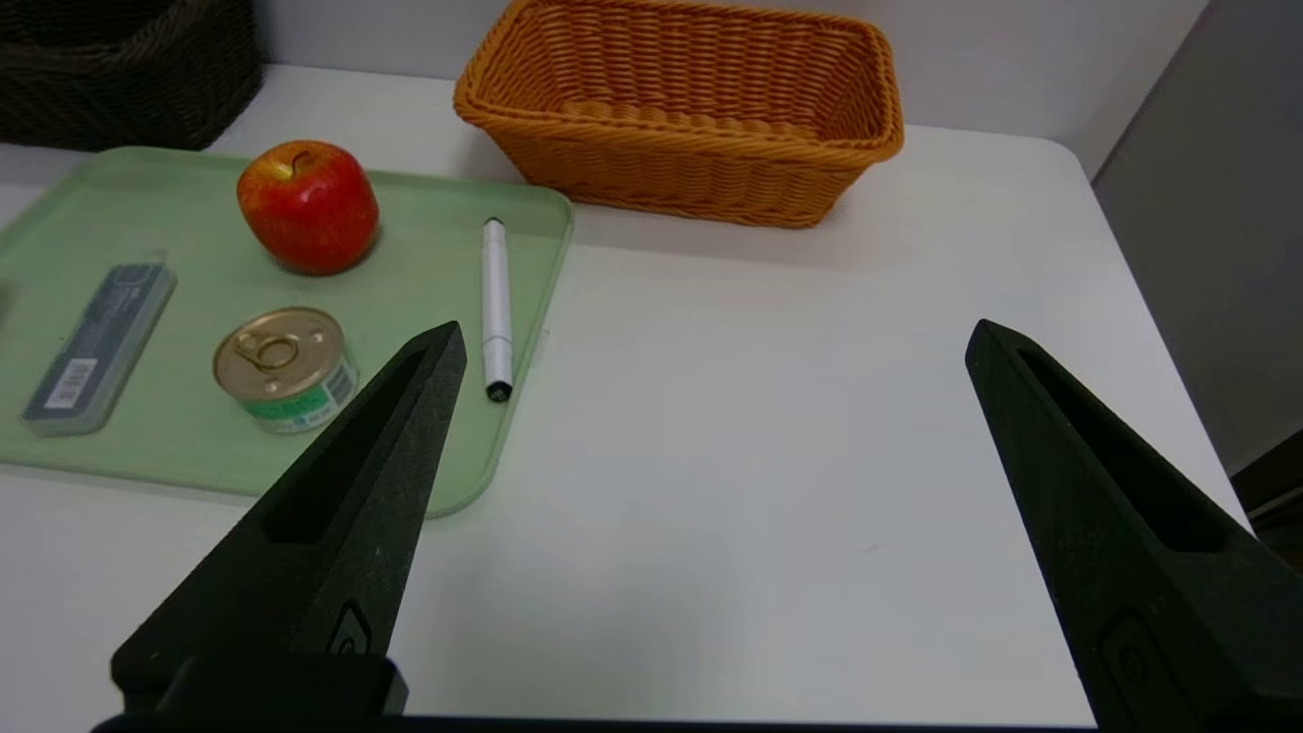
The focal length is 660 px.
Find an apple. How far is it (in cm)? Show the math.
Pixel: (305, 194)
Edge pixels: (255, 235), (366, 180)
Apparent size = sqrt((366 - 255)**2 + (235 - 180)**2) = 124 px
Physical size ~ 7.3 cm
Depth = focal length * physical size / apparent size = 660 * 7.3 / 124 = 38.9 cm
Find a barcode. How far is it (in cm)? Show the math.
Pixel: (69, 385)
Edge pixels: (57, 408), (85, 359)
Apparent size = sqrt((85 - 57)**2 + (408 - 359)**2) = 56 px
Physical size ~ 3.1 cm
Depth = focal length * physical size / apparent size = 660 * 3.1 / 56 = 36.5 cm
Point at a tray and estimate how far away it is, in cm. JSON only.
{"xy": [143, 205], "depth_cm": 47.4}
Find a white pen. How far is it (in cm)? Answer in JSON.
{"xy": [495, 232], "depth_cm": 44.5}
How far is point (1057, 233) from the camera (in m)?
0.492
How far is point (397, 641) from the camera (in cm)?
29.8
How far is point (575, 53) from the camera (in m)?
0.546
